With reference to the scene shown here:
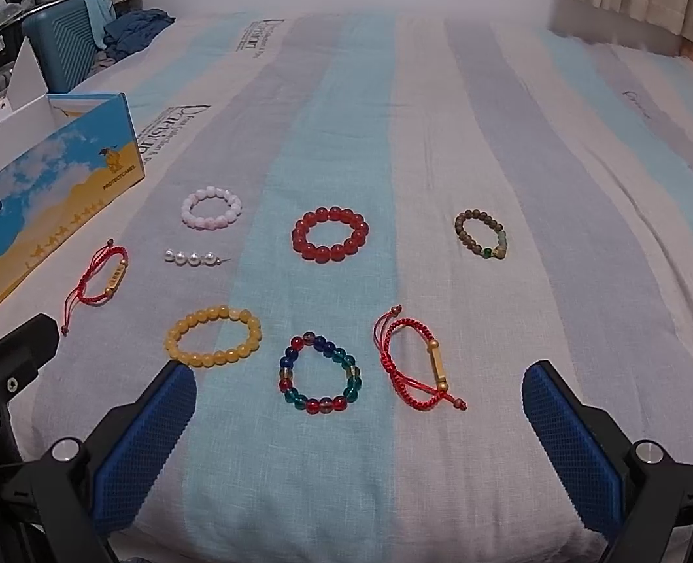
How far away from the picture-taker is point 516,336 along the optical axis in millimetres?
305

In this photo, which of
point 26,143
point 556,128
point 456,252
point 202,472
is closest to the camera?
point 202,472

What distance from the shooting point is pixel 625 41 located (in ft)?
3.305

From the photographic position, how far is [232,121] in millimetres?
598

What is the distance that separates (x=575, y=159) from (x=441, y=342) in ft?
1.357

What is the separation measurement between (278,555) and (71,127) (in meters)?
0.441

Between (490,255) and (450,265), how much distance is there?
0.137 feet

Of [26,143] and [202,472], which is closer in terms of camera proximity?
[202,472]

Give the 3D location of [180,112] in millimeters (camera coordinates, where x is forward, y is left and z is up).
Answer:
(645, 306, 301)

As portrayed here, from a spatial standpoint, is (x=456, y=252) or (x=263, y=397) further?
(x=456, y=252)

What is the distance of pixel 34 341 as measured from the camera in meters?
0.119

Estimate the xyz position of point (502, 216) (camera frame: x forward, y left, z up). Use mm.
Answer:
(408, -168, 69)

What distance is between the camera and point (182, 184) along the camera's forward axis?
45.9 centimetres

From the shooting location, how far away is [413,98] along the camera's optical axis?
26.56 inches

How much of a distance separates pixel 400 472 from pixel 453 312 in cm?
14.1

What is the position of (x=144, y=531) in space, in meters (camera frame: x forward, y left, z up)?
(0.218, 0.143, -0.178)

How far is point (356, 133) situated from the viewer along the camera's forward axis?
0.560 metres

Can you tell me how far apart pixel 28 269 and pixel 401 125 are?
552mm

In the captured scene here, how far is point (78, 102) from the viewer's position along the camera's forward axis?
426 millimetres

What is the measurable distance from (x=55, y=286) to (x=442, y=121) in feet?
1.935

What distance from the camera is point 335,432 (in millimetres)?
259

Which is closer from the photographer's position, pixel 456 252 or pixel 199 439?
pixel 199 439

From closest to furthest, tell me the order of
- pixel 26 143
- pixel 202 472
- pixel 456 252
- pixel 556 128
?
1. pixel 202 472
2. pixel 456 252
3. pixel 26 143
4. pixel 556 128
